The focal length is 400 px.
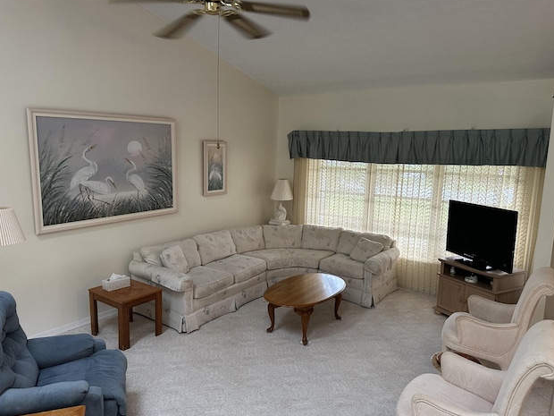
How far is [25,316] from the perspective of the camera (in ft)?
12.2

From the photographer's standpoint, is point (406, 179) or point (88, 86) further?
point (406, 179)

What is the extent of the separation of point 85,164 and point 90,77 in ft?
2.83

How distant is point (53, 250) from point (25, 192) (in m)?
0.61

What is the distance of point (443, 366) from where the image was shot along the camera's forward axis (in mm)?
2510

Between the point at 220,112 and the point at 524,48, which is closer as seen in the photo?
the point at 524,48

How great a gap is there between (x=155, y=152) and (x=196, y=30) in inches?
58.9

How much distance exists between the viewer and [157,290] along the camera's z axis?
12.9 ft

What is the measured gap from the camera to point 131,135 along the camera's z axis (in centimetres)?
436

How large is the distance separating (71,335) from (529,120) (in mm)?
4854

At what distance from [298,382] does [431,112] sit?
3.60 metres

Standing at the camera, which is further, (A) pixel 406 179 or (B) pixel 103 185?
(A) pixel 406 179

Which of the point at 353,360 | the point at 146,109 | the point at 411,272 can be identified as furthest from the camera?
the point at 411,272

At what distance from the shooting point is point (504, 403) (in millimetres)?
1910

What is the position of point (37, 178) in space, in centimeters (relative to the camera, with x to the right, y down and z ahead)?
(-220, -27, 364)

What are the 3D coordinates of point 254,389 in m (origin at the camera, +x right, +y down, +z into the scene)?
(-0.18, 1.44, 3.13)

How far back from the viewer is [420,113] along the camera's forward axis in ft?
16.6

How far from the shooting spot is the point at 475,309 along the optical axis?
11.7 ft

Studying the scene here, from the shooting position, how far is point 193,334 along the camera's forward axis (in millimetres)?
4022

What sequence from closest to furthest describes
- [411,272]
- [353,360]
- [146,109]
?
1. [353,360]
2. [146,109]
3. [411,272]

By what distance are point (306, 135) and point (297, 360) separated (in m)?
3.46

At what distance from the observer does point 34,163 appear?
3.60m

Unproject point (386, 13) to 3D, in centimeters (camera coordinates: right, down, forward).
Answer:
(97, -171, 348)
